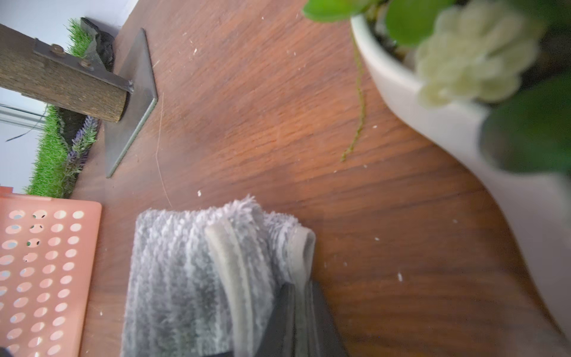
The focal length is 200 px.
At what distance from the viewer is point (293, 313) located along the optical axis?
77mm

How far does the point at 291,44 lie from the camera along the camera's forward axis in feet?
0.42

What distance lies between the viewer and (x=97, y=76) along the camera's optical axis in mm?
242

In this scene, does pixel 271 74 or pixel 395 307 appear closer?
pixel 395 307

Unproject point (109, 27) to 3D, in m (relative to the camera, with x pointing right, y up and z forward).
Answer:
(-0.349, 0.271, 0.382)

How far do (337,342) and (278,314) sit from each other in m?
0.02

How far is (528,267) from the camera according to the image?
6.2 centimetres

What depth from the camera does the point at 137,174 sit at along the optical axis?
0.24 m

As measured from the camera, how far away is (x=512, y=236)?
65mm

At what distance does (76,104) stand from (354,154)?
1.094 ft

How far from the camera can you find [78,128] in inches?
13.86

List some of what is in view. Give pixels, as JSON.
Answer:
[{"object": "dishcloth", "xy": [185, 278]}]

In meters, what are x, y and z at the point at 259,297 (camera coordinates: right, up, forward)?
(-0.015, -0.050, 0.091)

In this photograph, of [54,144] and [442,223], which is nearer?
[442,223]

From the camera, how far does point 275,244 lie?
0.10 meters

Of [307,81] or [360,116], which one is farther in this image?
[307,81]

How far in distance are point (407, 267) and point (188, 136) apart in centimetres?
19.0

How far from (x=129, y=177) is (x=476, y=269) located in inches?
12.71
